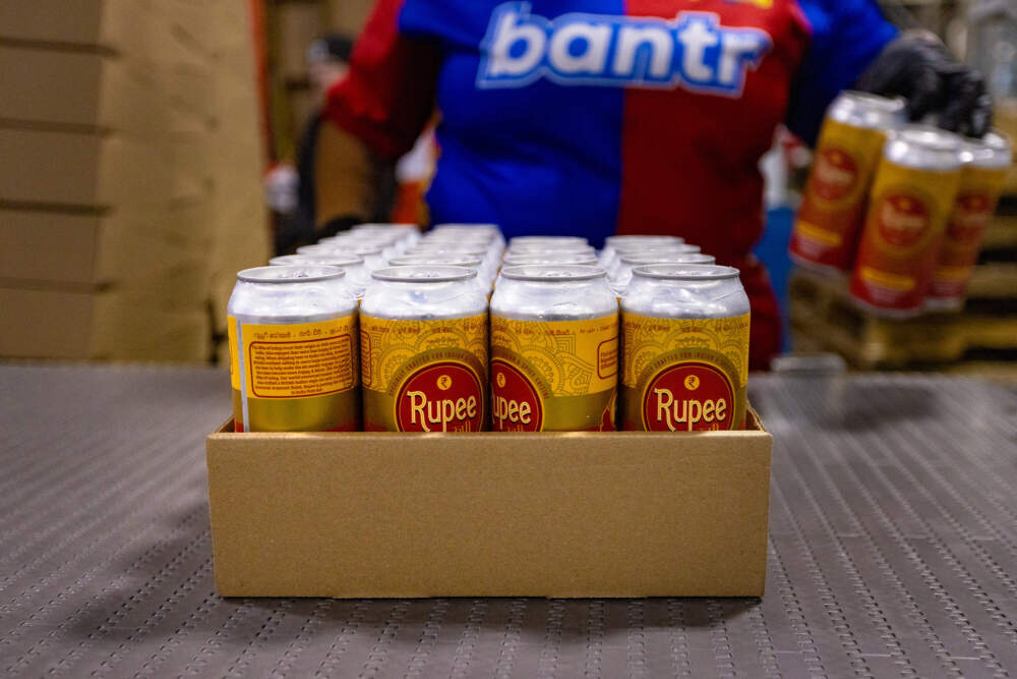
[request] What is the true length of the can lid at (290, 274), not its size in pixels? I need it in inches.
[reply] 2.2
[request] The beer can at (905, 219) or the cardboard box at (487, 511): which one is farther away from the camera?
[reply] beer can
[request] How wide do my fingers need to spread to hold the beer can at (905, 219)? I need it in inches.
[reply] 2.2
